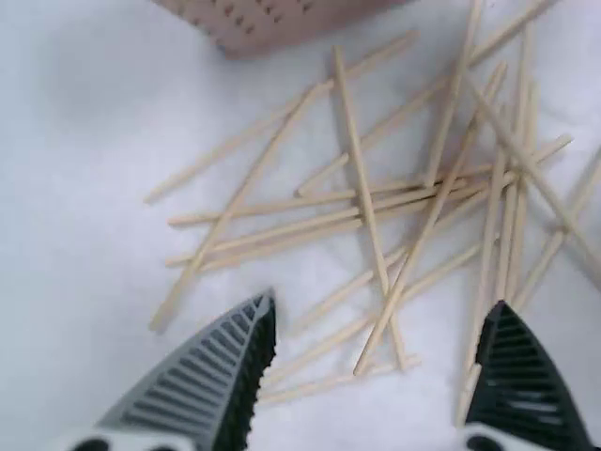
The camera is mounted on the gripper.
Along the viewing direction, how far away is the chopsticks at x=362, y=201? Use a full sentence. -> The camera sees the chopsticks at x=362, y=201 at a depth of 25.6 centimetres.
pixel x=546, y=120 vs pixel x=69, y=83, which is further away
Use a full sentence. -> Of the two, pixel x=546, y=120 and pixel x=69, y=83, the farther is pixel x=69, y=83.
Of pixel x=448, y=405 and pixel x=246, y=23, which one is farther from the camera? Use a full sentence. -> Ranking pixel x=246, y=23 and pixel x=448, y=405 by depth, the farther comes out as pixel x=448, y=405.
